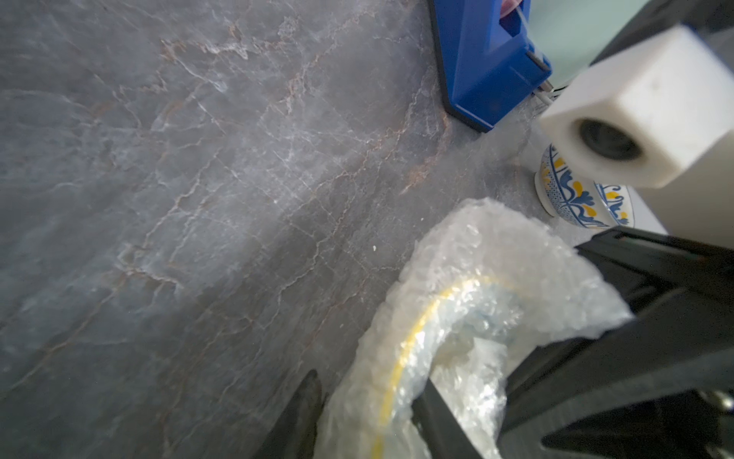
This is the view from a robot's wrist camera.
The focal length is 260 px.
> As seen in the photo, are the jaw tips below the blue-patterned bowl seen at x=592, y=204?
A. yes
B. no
A. yes
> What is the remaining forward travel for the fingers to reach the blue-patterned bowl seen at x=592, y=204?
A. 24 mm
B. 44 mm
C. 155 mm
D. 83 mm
C. 155 mm
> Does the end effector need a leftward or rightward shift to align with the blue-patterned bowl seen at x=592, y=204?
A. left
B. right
B. right
